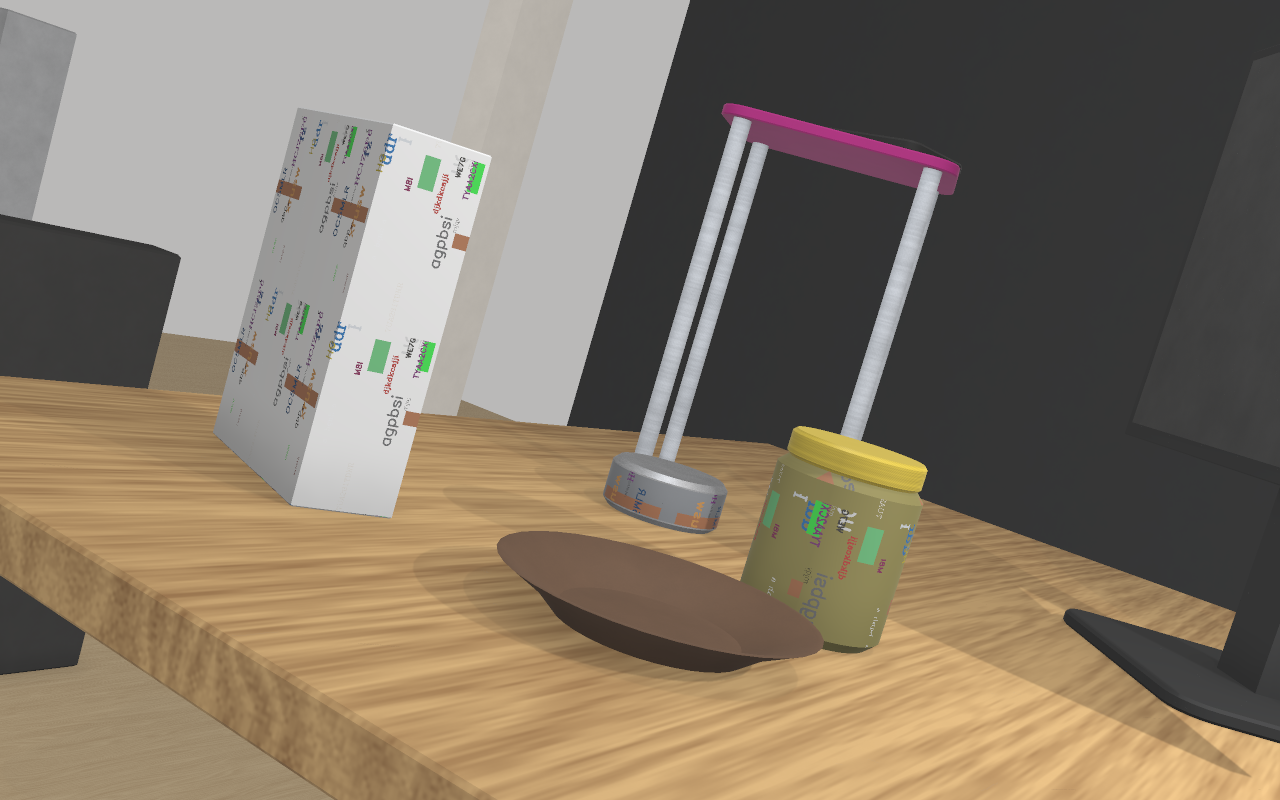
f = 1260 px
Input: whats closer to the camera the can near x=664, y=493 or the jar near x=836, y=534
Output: The jar.
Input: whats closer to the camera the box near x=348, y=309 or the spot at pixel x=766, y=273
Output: The box near x=348, y=309.
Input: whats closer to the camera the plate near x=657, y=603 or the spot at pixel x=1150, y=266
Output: The plate near x=657, y=603.
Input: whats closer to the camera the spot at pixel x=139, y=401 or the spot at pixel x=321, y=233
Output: The spot at pixel x=321, y=233.
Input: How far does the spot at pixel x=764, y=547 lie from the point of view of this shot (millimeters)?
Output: 678 millimeters.
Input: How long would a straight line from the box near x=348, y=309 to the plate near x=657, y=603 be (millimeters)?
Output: 215 millimeters.
